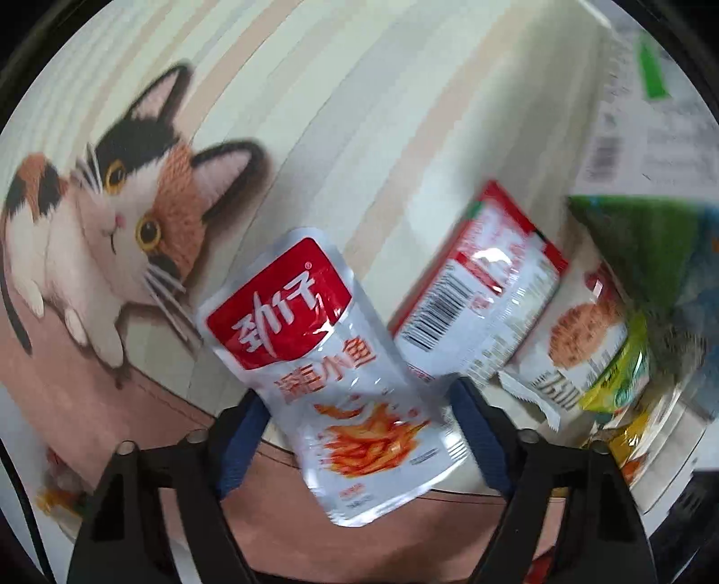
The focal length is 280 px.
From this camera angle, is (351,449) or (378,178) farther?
(351,449)

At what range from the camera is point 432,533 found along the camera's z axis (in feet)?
0.454

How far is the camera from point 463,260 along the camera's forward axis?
0.085m

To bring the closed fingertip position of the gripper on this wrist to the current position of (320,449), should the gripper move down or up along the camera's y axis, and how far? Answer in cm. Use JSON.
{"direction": "down", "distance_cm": 2.4}

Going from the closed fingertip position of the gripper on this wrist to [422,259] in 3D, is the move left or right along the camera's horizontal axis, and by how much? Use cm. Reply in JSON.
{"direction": "right", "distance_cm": 2.0}

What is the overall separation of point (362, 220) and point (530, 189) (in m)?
0.063

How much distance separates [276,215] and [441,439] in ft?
0.353

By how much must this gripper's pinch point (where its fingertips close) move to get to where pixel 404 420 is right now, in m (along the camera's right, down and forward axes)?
(0.017, 0.011, -0.030)

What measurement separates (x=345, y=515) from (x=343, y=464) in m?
0.034

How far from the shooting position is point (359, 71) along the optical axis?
6.3 centimetres

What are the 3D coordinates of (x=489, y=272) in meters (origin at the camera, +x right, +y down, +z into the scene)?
(0.044, -0.011, 0.087)

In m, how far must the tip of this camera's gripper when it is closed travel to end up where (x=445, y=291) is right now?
0.064

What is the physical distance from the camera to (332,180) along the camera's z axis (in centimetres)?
7.5

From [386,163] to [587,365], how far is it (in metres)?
0.135

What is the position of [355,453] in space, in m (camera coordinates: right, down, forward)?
(-0.002, 0.061, 0.101)

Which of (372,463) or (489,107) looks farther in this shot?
(372,463)

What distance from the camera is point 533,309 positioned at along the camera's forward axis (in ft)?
0.303

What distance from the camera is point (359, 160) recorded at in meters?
0.074

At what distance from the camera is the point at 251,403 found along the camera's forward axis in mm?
84

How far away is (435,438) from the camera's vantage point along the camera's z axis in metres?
0.104

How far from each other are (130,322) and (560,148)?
0.608 feet

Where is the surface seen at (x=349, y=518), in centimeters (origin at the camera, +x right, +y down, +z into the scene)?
(-0.6, 10.4, 10.3)

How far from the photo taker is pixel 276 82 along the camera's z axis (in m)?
0.061

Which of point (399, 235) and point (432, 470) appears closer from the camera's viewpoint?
point (399, 235)

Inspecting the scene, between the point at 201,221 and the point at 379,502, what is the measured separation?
13.7cm
